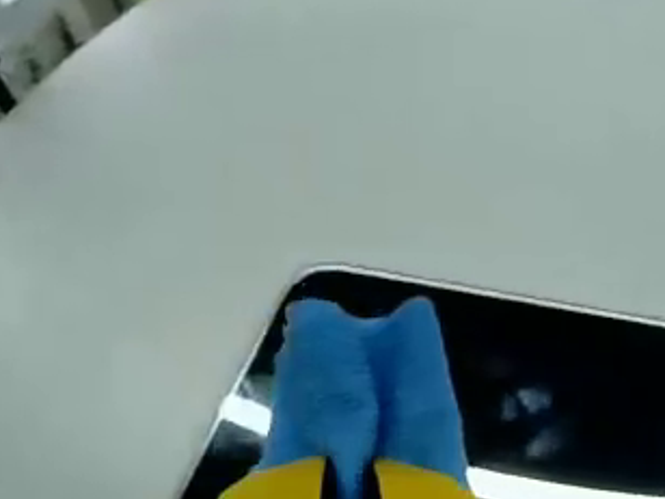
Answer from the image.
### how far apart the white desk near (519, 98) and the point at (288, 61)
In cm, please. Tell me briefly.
About 18.7 cm, straight-line.

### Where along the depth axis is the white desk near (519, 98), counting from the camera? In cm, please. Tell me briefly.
Roughly 23.7 cm from the viewpoint.

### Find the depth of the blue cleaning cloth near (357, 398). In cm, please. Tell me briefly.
11.2 cm from the camera.

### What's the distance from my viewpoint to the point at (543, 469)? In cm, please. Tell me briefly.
11.3 cm.

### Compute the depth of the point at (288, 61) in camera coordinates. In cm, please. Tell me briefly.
34.0 cm or so.

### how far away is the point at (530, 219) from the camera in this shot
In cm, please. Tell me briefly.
Roughly 18.0 cm from the viewpoint.

